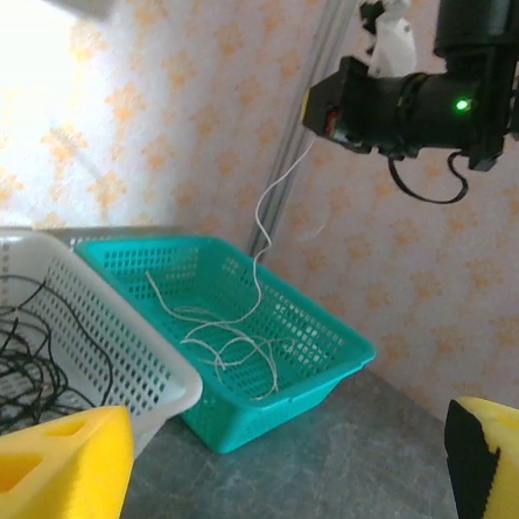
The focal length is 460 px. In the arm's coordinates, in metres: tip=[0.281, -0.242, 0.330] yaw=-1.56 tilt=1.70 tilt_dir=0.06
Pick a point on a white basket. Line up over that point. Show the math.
White basket: pixel (156, 384)
Spot straight below the gripper: below the image
Offset right in the image ≈ -0.061 m
Offset up in the image ≈ 0.306 m
Image right, in the arm's axes = (cos(yaw), sin(yaw)) = (cos(-1.56), sin(-1.56)) = (0.011, -1.000)
Image up, in the arm's axes = (-sin(yaw), cos(yaw)) = (1.000, 0.011)
Move = offset right × image right + offset up × image up = -0.061 × (0.011, -1.000) + 0.306 × (1.000, 0.011) = (0.305, 0.064) m
Goal = tip + move = (0.281, -0.242) + (0.305, 0.064) = (0.586, -0.178) m
Distance to move = √(0.305² + 0.064²) = 0.312 m
Lined up before moving (within 0.02 m)? 0.312 ≥ 0.02, so no
